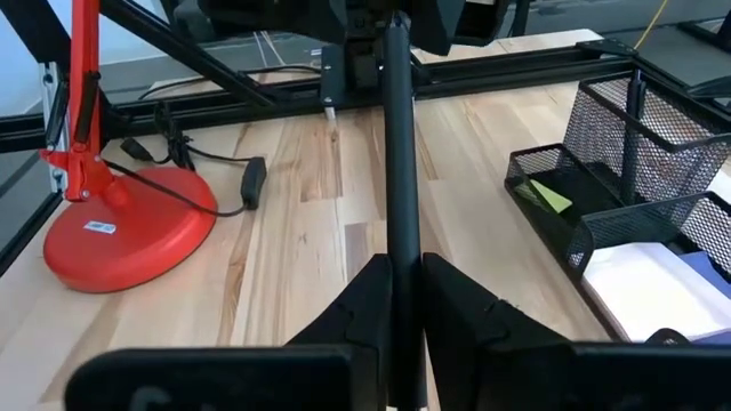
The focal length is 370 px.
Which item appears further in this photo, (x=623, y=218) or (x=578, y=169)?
(x=578, y=169)

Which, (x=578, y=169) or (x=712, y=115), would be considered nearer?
(x=712, y=115)

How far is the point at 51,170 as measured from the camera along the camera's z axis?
42.4 cm

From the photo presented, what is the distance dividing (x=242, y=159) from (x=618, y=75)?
383mm

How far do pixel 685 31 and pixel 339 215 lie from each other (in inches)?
147.10

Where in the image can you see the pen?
(399, 228)

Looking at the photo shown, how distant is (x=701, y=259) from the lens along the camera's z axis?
0.273 meters

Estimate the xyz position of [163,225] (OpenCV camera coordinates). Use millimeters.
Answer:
(-187, 18, 325)

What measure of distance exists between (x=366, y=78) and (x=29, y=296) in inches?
16.14

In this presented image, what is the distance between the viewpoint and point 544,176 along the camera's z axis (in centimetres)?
35.9

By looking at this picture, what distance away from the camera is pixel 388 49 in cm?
11.9

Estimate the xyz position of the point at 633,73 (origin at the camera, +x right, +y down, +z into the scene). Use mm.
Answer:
(213, -109, 302)

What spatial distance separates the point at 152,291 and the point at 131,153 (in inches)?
8.74

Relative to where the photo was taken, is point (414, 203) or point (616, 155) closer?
point (414, 203)

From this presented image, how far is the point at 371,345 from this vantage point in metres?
0.057

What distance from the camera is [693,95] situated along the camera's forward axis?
1.372ft

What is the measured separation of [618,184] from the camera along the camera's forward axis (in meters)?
0.291

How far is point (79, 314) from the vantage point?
0.295 m
